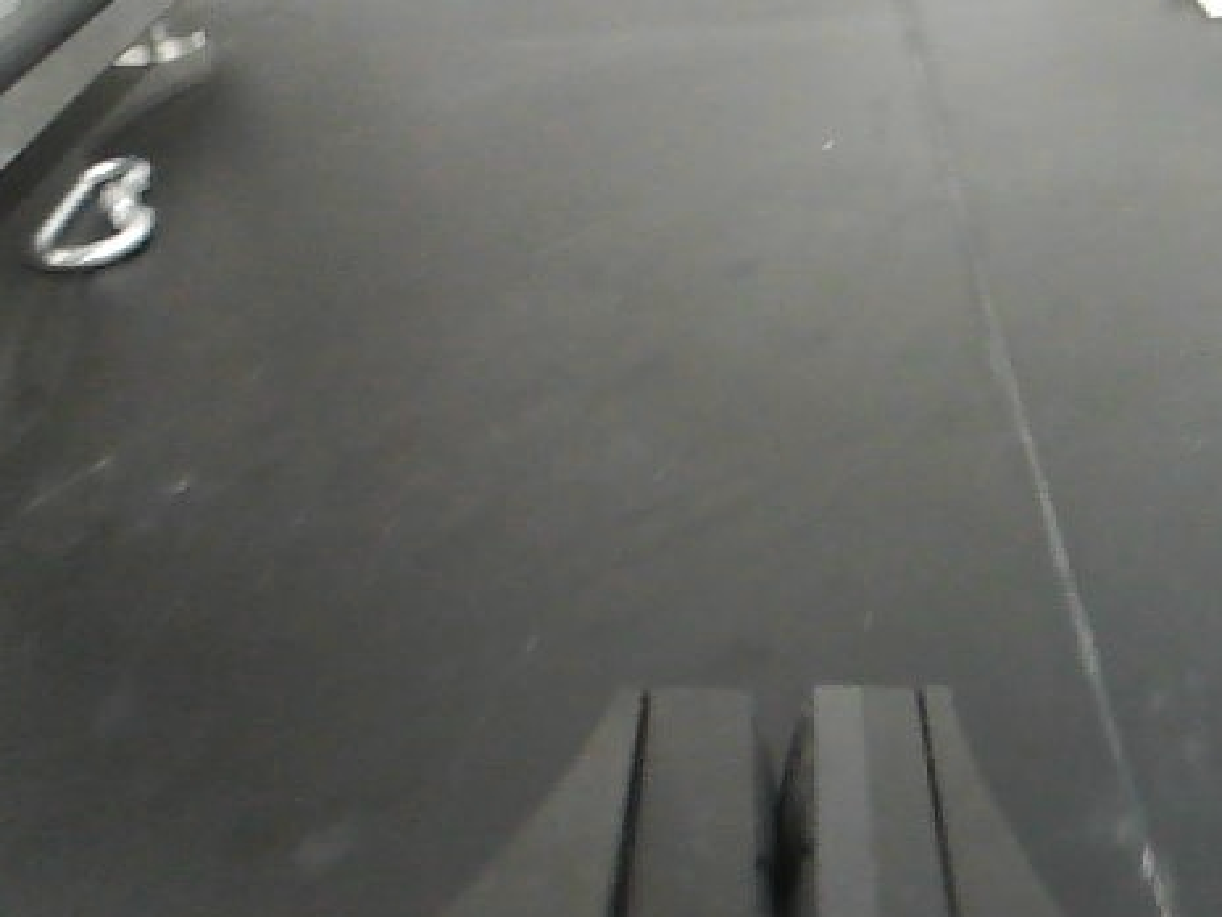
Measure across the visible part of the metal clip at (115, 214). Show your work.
Actual span ≈ 4.4 cm
Opposite edges: (51, 214), (154, 214)
Span in the image = 154 - 51 = 103 px
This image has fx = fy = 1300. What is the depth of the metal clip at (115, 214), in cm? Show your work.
Depth = focal length · actual span / span in the image = 1300 · 4.4 / 103 = 55.5 cm
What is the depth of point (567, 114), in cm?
61.8
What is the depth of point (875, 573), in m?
0.342
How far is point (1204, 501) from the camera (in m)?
0.359
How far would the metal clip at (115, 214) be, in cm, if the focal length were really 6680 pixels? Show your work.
Depth = focal length · actual span / span in the image = 6680 · 4.4 / 103 = 285.4 cm
